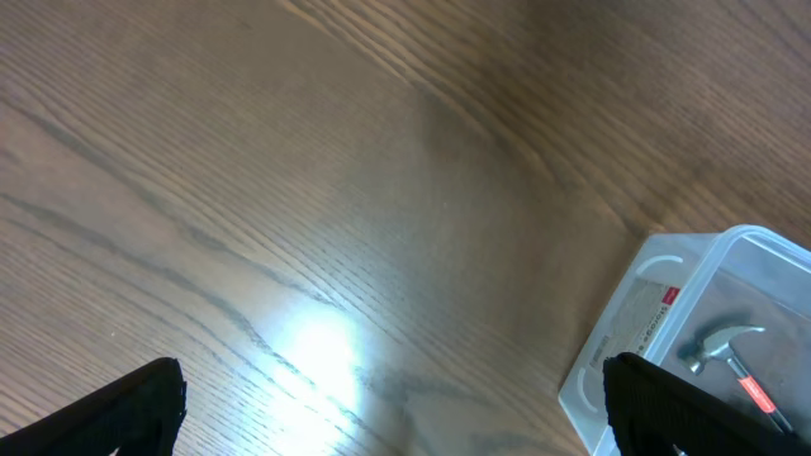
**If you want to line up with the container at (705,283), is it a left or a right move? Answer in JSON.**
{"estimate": "right"}

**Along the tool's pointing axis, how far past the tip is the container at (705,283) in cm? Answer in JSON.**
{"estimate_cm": 13.5}

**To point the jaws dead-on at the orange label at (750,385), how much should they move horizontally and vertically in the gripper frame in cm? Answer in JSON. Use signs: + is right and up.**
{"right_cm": 28.2, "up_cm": -19.1}

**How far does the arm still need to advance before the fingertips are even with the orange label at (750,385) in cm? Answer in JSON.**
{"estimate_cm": 17.4}

